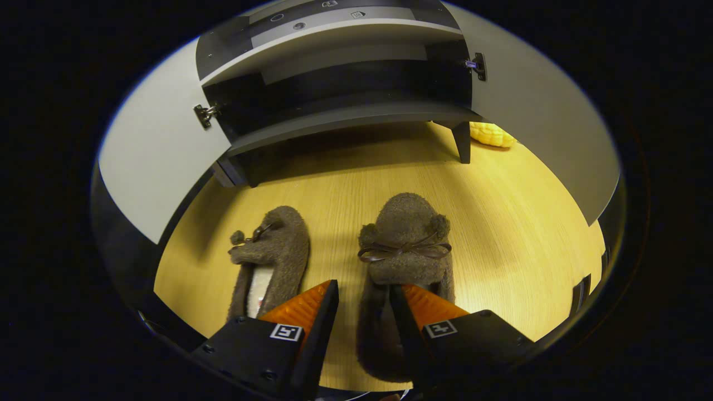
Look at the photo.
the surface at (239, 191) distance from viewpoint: 37.2 cm
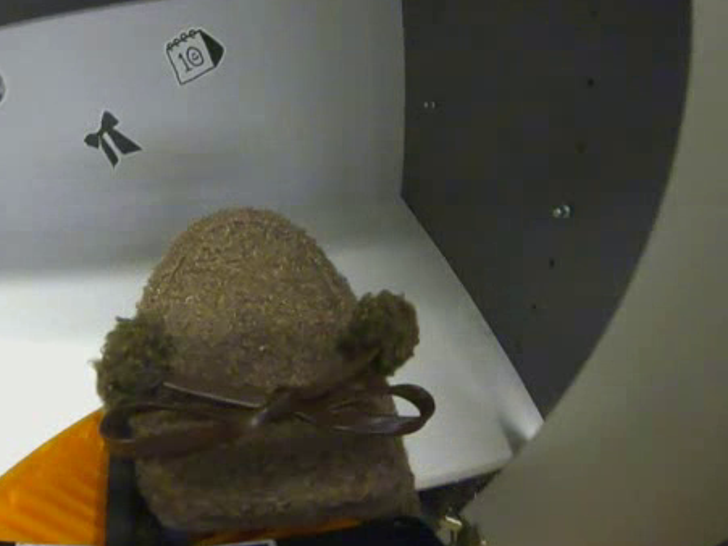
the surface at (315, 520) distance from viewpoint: 10.0 cm
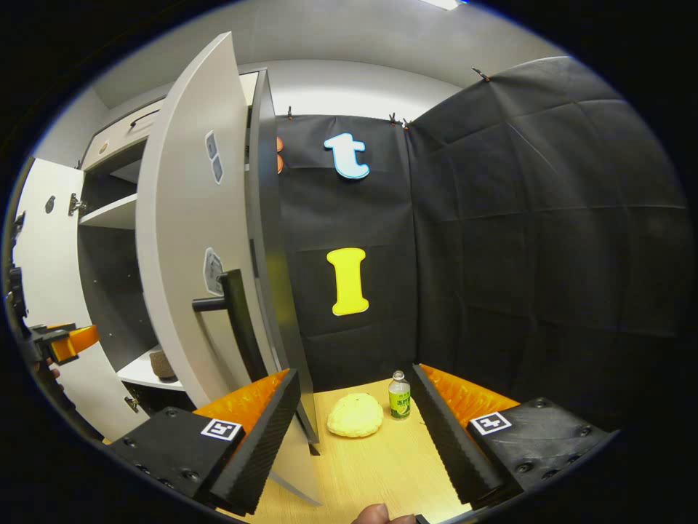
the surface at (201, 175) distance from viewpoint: 15.4 cm
